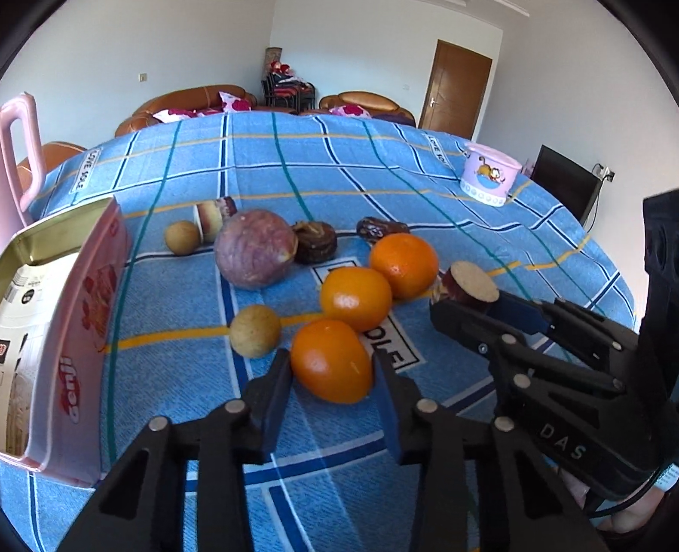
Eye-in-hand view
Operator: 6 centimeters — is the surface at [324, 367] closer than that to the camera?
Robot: no
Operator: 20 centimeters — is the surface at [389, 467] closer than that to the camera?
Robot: yes
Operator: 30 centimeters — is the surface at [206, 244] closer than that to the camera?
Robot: yes
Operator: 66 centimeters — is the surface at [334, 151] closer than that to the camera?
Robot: yes
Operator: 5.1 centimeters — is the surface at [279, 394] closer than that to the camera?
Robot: no
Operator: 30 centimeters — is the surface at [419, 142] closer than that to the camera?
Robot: no
